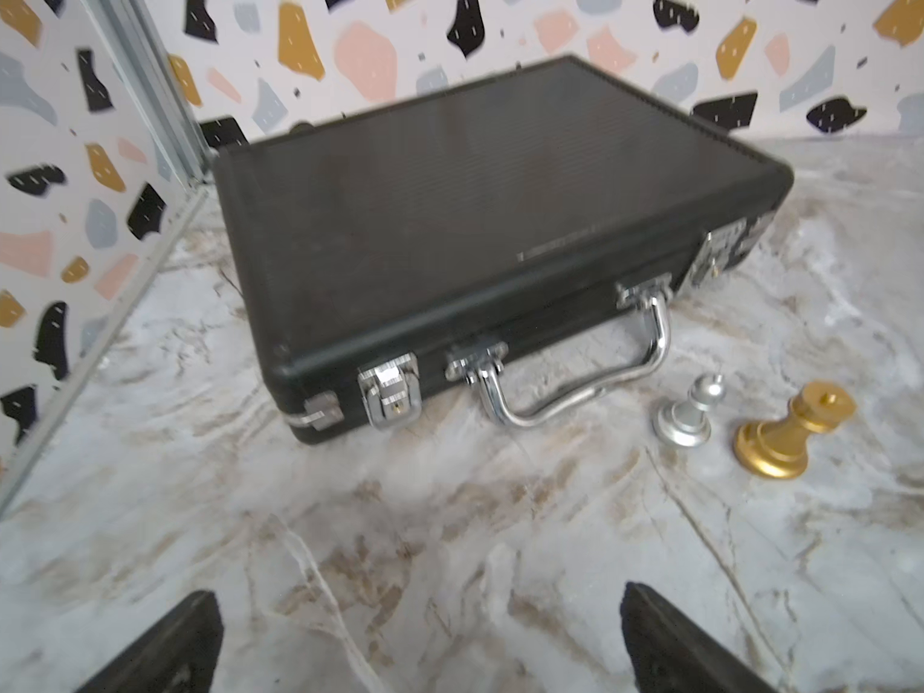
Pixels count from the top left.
To aim at the flat black briefcase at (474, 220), must I shift up or down in what my camera sees? up
Please report the distance between the lens and the silver chess pawn. [m] Number only. 0.195
Along the gripper's pointing direction, how far is the fingertip plane from the flat black briefcase (m)? Number only. 0.161
Left or right: which way must the jaws travel to line up with the flat black briefcase? right
